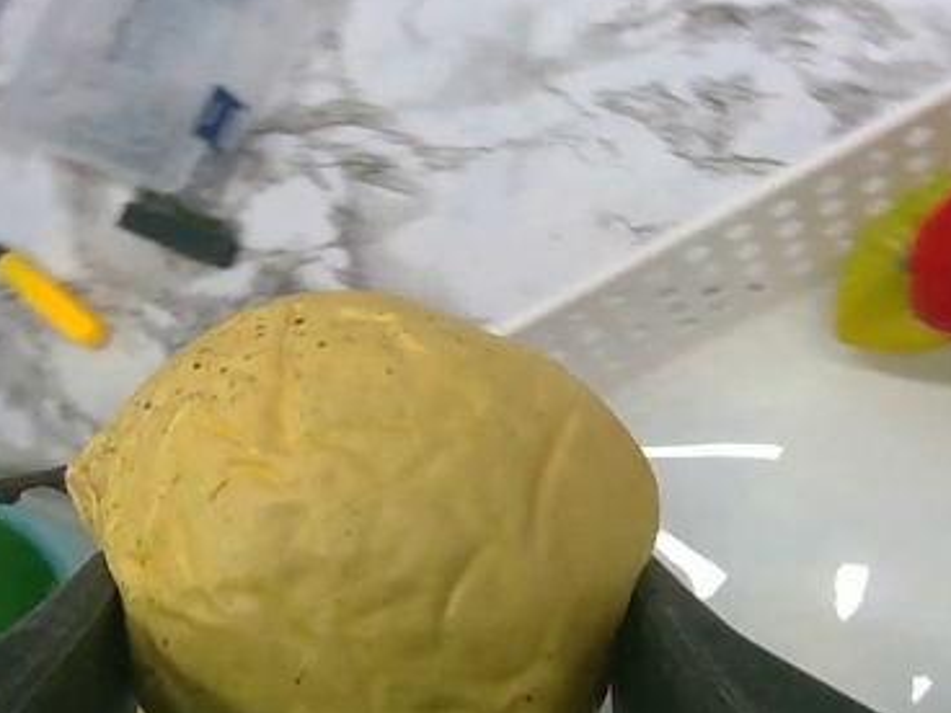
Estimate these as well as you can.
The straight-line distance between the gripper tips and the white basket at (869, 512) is 262 millimetres.
